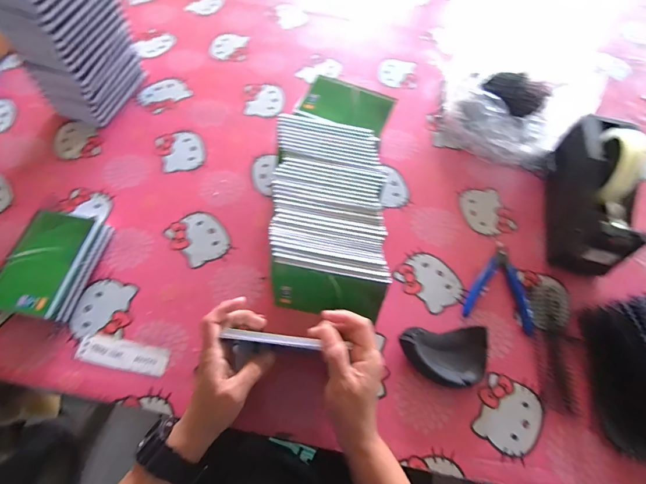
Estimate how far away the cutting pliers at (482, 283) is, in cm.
45.5
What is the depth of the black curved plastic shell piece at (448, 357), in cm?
40.8
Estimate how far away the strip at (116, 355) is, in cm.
41.1
